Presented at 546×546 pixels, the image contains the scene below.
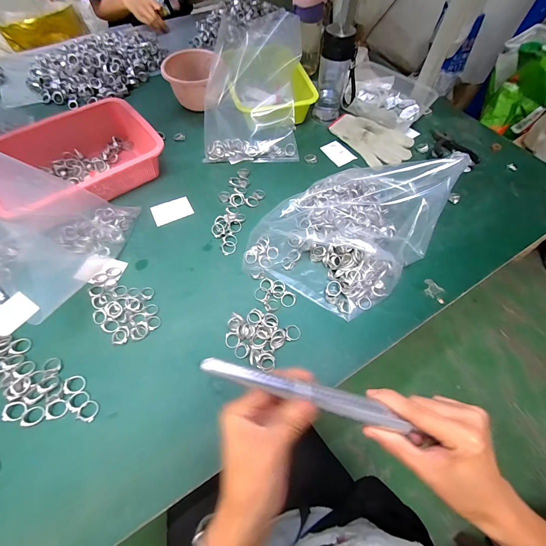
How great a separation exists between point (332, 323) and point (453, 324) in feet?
3.539

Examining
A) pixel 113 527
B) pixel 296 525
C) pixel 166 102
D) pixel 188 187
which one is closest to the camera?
pixel 113 527

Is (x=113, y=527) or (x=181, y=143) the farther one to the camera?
(x=181, y=143)

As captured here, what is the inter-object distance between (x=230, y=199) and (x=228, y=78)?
0.261m

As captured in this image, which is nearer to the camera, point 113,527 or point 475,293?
point 113,527

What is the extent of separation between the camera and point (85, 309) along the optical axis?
46.0 cm

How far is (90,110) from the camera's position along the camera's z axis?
60.9 cm

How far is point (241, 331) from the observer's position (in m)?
0.441

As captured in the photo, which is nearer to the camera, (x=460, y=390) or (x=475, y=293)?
(x=460, y=390)

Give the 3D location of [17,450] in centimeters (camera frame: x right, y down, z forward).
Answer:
(-33.2, 23.0, 36.9)

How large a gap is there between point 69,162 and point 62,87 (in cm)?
29.5

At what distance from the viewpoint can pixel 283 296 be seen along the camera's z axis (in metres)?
0.474

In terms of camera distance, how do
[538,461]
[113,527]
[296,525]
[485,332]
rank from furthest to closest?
[485,332], [538,461], [296,525], [113,527]

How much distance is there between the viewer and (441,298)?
0.482 meters

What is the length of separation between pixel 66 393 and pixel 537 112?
1.946 metres

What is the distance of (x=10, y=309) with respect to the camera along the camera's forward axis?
0.458 meters

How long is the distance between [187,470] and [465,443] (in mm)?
322

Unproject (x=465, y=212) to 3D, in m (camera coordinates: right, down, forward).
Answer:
(0.389, -0.122, 0.573)

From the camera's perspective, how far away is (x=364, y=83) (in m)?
0.752

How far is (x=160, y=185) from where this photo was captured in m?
0.604

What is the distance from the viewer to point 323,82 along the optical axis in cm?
68.7

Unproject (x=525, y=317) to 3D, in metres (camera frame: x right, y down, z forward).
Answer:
(1.137, 0.201, 1.279)

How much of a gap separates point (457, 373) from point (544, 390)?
1.151ft
